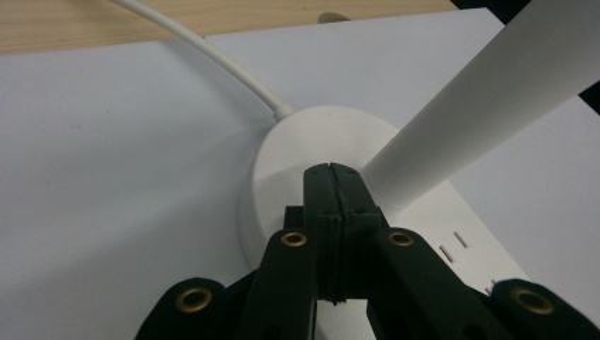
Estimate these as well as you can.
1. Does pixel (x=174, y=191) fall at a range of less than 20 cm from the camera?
yes
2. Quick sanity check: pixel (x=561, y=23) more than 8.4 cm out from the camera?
no
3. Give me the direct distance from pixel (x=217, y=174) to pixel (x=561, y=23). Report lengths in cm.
12.6
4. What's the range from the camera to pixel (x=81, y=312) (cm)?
10.1
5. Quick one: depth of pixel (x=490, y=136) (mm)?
79
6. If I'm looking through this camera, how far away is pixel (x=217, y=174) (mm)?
143
